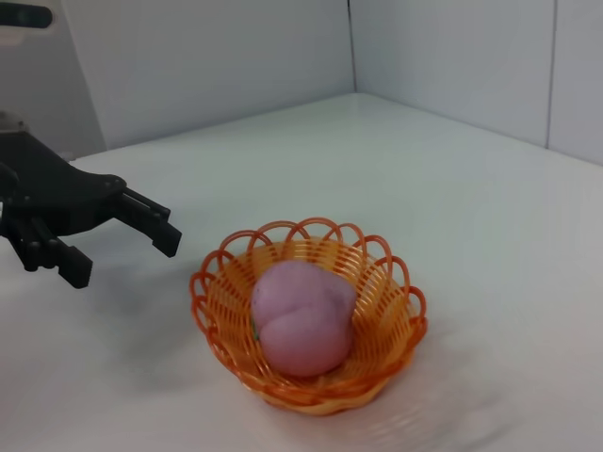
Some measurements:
**Question:** Check the photo: how much farther is the spot at pixel x=340, y=206 than the spot at pixel x=175, y=389? Round it.
**Answer:** It's 0.20 meters deeper.

**Question:** Depth estimate for the basket at x=391, y=312, please. Round it.
**Answer:** Estimated at 0.33 meters.

**Question:** Compared with the peach at x=301, y=319, is the spot at pixel x=579, y=226 closer to the camera?
**Answer:** No

**Question:** Is the spot at pixel x=375, y=178 more in the foreground than the spot at pixel x=17, y=267?
**Answer:** No

**Question:** From the camera's viewpoint, is the spot at pixel x=231, y=226 closer in than the spot at pixel x=283, y=354?
**Answer:** No

